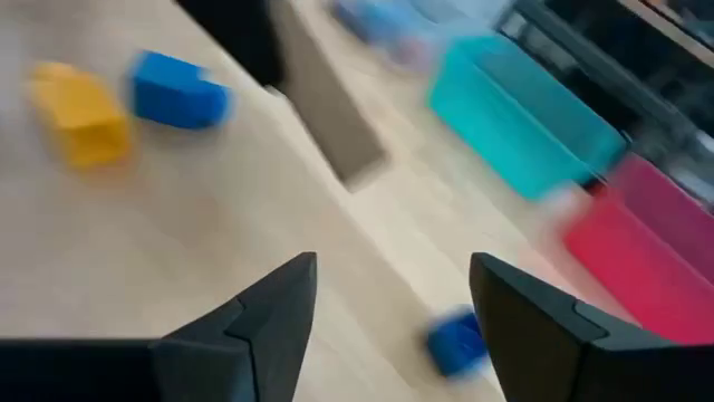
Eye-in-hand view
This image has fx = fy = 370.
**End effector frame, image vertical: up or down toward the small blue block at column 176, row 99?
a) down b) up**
b

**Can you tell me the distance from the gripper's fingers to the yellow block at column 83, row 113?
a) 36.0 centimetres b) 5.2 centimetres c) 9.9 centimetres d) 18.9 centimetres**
d

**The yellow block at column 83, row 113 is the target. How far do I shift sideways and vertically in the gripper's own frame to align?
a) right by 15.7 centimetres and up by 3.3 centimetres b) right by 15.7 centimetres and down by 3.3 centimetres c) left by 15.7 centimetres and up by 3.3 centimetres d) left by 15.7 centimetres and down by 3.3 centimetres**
c

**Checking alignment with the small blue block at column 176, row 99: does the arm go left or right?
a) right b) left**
b

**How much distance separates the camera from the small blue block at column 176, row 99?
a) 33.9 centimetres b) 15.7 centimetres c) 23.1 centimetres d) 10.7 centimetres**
c

